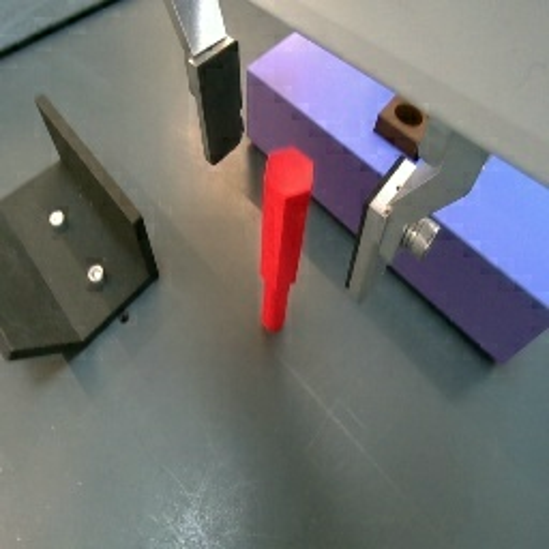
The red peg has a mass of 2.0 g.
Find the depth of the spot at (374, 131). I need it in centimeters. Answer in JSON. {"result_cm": 22.6}
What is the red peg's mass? 2.0 g
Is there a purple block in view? Yes, there is.
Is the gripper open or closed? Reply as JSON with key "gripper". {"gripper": "open"}
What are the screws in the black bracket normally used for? They are used to fasten parts firmly in place.
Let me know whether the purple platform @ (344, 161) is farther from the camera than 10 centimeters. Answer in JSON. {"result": true}
